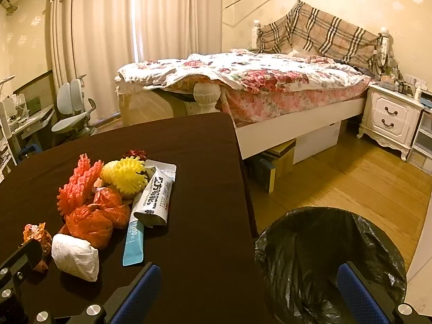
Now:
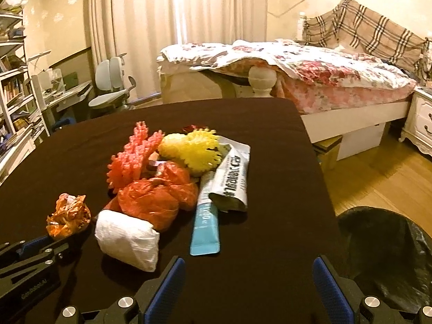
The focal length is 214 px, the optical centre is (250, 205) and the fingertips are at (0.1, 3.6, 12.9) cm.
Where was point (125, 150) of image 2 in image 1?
[70, 181]
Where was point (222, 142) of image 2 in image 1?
[149, 165]
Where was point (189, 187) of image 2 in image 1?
[121, 208]
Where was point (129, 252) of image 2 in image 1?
[74, 266]
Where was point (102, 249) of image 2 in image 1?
[58, 266]
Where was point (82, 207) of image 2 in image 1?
[44, 233]
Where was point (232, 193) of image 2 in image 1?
[152, 211]
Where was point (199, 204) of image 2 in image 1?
[130, 222]
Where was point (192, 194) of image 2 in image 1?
[124, 214]
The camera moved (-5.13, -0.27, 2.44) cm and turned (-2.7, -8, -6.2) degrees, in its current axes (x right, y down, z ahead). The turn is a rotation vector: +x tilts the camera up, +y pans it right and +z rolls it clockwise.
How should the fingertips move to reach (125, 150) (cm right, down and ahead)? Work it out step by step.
Match in image 1: (70, 181)
Lens distortion: too large to triangulate
Estimated depth ~ 17.6 cm
Right of the camera ~ -12.0 cm
Down from the camera ~ -5.3 cm
Offset = (right, down, depth) - fingertips = (-12.0, -5.3, 17.6) - (0.1, 3.6, 12.9) = (-12.1, -8.9, 4.7) cm
Would closing now pinch that exact spot? no
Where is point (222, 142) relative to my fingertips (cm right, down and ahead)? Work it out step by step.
Match in image 1: (149, 165)
Lens distortion: too large to triangulate
Estimated depth ~ 22.9 cm
Right of the camera ~ -3.1 cm
Down from the camera ~ -6.9 cm
Offset = (right, down, depth) - fingertips = (-3.1, -6.9, 22.9) - (0.1, 3.6, 12.9) = (-3.2, -10.5, 10.0) cm
Would closing now pinch that exact spot? no
